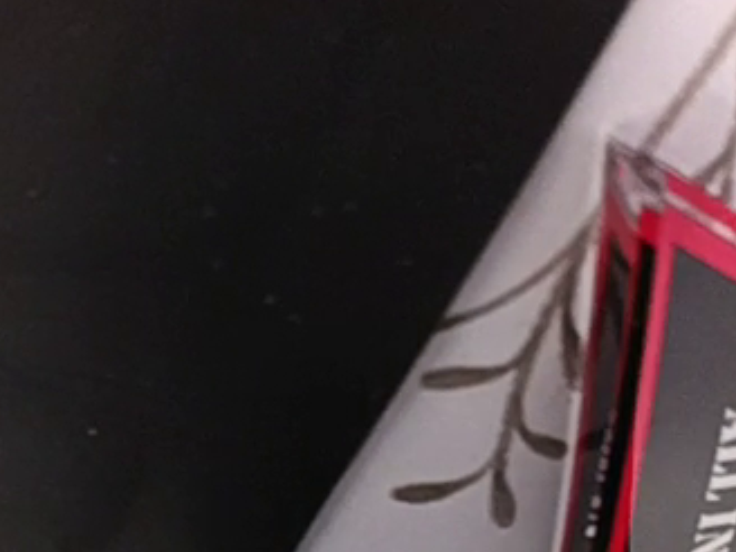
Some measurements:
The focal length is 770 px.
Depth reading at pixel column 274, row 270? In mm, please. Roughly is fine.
Somewhere near 57 mm.
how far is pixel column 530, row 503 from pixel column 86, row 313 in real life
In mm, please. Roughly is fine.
Straight line: 45 mm.
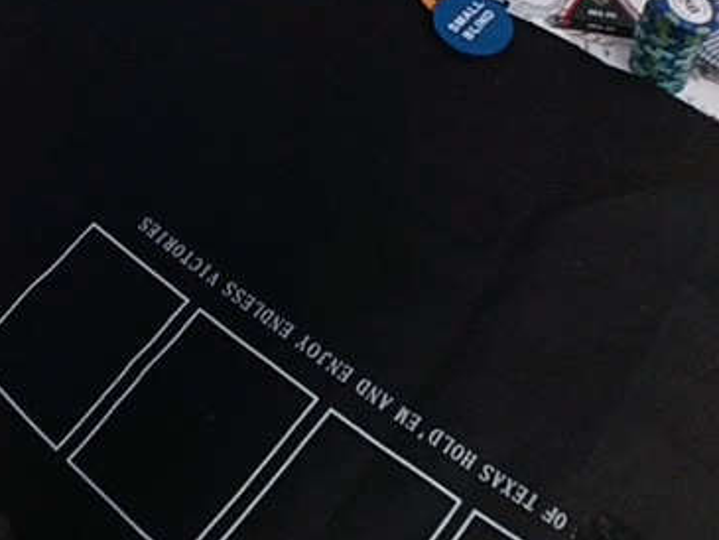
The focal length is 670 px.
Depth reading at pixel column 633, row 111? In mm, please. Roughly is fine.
Somewhere near 354 mm.
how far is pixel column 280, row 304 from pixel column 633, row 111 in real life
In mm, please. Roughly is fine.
Straight line: 224 mm.
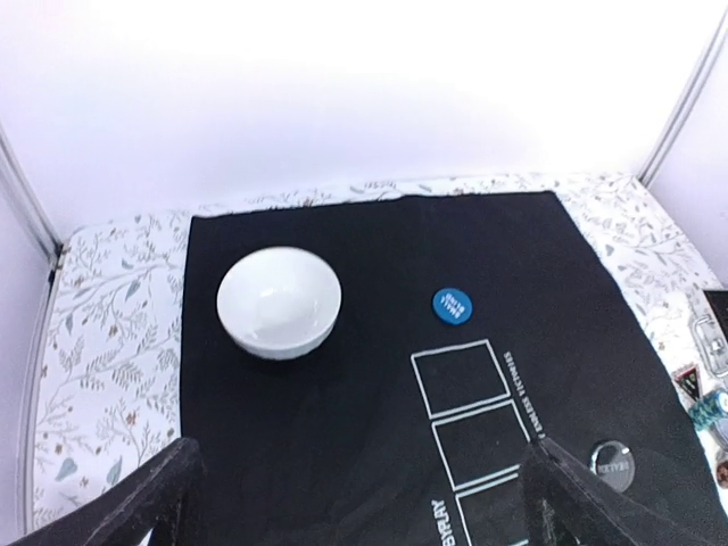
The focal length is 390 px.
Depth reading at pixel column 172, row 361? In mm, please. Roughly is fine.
Somewhere near 373 mm.
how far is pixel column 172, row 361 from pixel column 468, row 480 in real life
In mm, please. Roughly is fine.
Straight line: 323 mm.
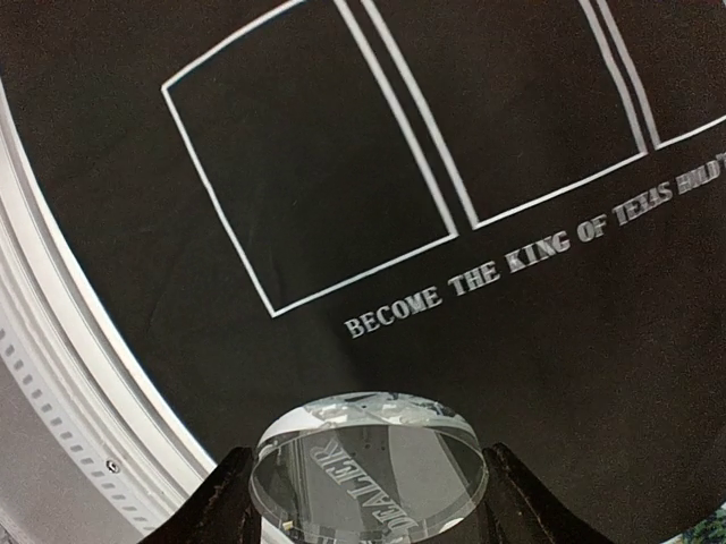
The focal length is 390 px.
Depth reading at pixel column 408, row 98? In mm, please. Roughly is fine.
Somewhere near 112 mm.
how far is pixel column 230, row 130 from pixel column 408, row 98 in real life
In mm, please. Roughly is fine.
Straight line: 60 mm.
